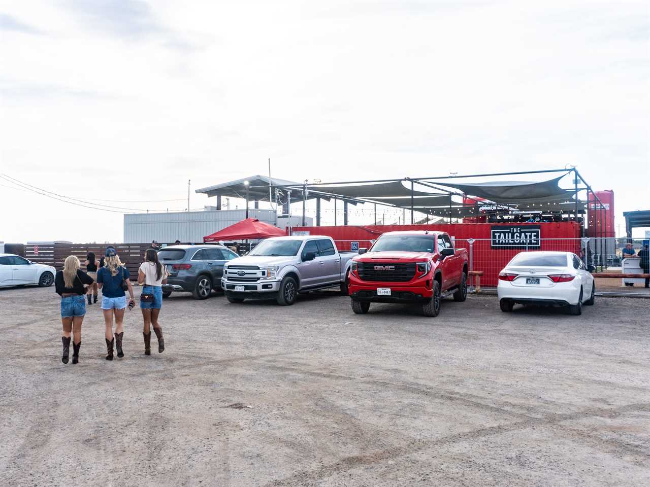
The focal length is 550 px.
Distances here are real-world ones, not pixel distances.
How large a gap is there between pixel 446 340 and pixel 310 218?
2429cm

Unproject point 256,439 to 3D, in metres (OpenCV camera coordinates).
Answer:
(-0.59, 1.69, 4.80)

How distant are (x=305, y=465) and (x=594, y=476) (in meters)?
2.10

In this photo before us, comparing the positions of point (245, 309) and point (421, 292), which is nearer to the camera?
point (421, 292)

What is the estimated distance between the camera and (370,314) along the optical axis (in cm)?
1337

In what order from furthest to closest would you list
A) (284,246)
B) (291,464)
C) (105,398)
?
(284,246)
(105,398)
(291,464)

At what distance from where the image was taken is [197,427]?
5.11 m

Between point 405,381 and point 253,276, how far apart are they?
857 centimetres

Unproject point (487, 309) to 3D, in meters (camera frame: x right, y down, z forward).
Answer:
(4.17, 1.69, 14.26)

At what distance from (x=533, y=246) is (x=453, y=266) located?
17.5 ft

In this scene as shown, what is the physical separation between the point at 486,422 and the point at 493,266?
14445 millimetres

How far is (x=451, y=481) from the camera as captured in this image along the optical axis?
3.90 m

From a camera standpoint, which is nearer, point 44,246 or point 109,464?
point 109,464

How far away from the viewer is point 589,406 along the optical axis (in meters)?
5.74

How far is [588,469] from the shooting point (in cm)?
411

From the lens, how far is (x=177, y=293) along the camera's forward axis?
1980 cm

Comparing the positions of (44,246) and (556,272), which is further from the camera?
(44,246)

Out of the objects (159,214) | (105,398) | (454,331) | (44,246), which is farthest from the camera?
(159,214)

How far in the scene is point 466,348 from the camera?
8992 mm

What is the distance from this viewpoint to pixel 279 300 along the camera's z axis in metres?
15.0

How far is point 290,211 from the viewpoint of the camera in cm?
2709

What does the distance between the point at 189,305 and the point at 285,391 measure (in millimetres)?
9725

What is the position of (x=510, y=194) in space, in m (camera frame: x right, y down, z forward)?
(7.35, -1.97, 22.03)
